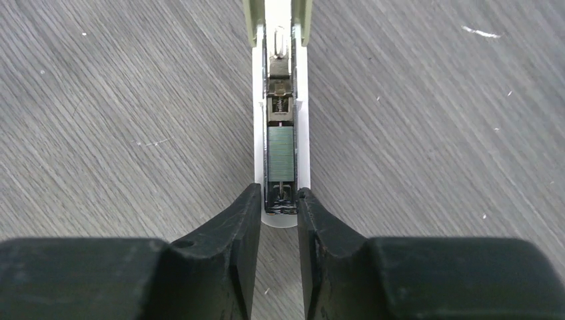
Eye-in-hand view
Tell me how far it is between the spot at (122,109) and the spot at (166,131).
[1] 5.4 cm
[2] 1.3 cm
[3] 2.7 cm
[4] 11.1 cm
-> [3] 2.7 cm
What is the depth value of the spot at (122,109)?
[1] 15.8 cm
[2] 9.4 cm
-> [1] 15.8 cm
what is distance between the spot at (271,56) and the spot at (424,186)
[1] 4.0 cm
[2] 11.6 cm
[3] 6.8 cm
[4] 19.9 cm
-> [2] 11.6 cm
